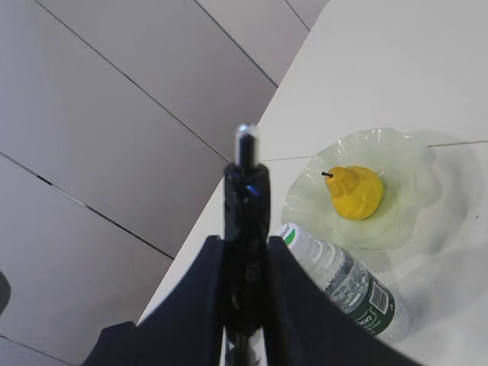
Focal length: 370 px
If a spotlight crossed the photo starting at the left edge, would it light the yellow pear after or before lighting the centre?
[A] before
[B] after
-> B
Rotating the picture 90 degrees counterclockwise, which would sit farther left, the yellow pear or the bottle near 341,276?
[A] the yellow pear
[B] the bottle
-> A
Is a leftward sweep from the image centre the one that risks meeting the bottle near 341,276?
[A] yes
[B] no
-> B
